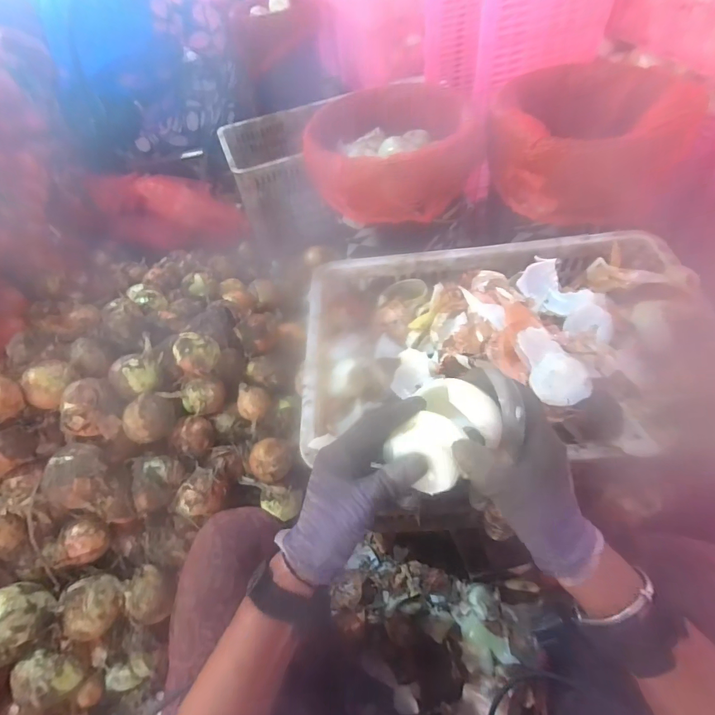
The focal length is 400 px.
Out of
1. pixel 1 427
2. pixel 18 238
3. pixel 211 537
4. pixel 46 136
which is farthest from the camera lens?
pixel 46 136

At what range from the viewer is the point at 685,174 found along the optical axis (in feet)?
2.958

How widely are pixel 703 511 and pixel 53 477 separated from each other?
95.4 centimetres

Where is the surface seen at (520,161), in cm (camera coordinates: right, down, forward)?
(27.6, -33.1, 67.7)

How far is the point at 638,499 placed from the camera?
47.4 centimetres

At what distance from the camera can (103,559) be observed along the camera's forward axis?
0.690 meters

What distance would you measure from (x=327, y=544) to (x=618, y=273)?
0.530 metres

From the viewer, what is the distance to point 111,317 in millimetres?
777

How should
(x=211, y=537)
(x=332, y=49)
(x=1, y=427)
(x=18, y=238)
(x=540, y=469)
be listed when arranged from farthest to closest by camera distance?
(x=332, y=49) → (x=18, y=238) → (x=1, y=427) → (x=211, y=537) → (x=540, y=469)

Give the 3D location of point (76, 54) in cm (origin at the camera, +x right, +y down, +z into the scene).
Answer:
(-85.1, -91.9, 121.3)

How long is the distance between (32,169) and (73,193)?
0.135 m

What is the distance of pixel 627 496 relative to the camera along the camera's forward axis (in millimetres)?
481

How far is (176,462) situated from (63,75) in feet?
4.390

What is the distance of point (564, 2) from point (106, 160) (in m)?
1.392

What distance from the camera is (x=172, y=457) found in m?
0.696

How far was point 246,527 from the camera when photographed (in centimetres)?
40.1

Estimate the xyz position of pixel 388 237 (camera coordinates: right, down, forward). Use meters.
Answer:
(0.059, -0.228, 0.762)

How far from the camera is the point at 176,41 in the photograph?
1.280 m

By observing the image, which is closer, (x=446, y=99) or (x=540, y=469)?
(x=540, y=469)

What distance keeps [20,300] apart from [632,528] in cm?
148.9

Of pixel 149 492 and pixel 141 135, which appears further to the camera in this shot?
pixel 141 135

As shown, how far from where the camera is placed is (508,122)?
2.257ft
